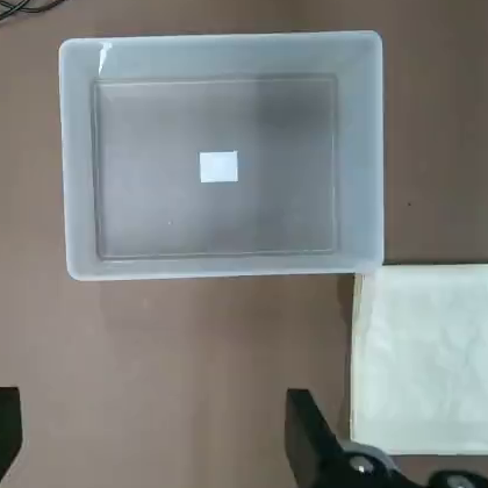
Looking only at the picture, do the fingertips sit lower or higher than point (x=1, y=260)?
Lower.
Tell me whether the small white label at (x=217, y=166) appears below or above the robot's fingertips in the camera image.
Above.
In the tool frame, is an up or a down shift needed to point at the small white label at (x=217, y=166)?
up
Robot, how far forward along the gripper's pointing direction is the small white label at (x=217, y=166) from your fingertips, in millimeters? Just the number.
415
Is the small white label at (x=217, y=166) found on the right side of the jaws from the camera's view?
Yes.
